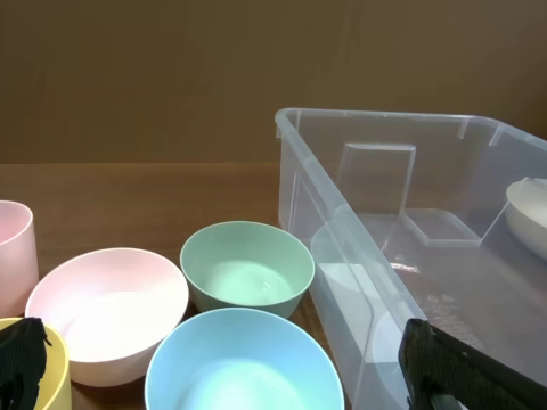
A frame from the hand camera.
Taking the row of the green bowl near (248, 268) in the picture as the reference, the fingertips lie below it.
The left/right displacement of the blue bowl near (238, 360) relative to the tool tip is 0.010 m to the right.
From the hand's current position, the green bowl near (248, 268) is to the right.
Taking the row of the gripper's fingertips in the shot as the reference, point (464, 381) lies below it.
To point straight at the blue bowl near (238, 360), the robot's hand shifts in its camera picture down.
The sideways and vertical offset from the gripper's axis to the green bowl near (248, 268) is 0.024 m to the right and 0.154 m down.
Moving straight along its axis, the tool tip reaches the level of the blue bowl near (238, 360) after 0.128 m.
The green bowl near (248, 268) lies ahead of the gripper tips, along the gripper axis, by 0.245 m.
